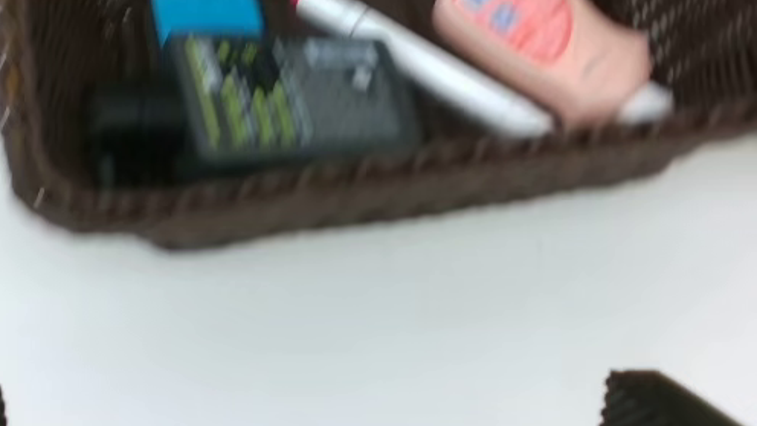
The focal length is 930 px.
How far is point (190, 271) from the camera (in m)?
0.419
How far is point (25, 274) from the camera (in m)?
0.423
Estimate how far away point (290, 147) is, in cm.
36.3
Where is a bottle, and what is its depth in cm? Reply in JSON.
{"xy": [510, 11], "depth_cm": 41.9}
